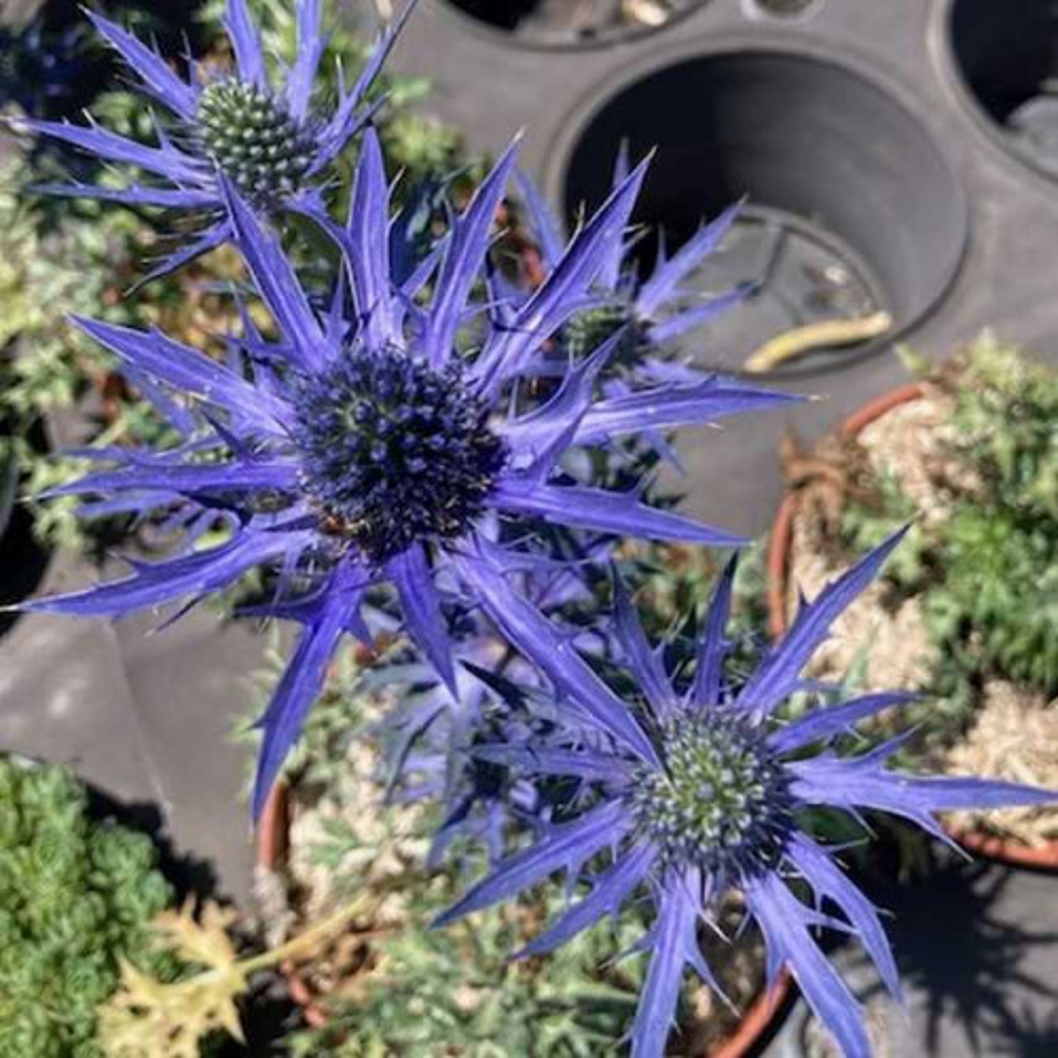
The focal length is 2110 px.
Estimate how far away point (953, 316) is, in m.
0.445
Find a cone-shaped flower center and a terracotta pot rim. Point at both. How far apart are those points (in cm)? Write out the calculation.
Cone-shaped flower center: pixel (394, 449), depth ≈ 25.7 cm
Terracotta pot rim: pixel (318, 1018), depth ≈ 37.3 cm
Difference in the image plane ≈ 9.8 cm
Depth difference = 37.3 − 25.7 = 11.6 cm
Distance = √(difference in the image plane² + depth difference²) = √(9.8² + 11.6²) = 15.2 cm
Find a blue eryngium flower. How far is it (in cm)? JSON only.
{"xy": [379, 436], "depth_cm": 25.6}
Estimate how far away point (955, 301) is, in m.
0.446
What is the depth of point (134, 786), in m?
0.434
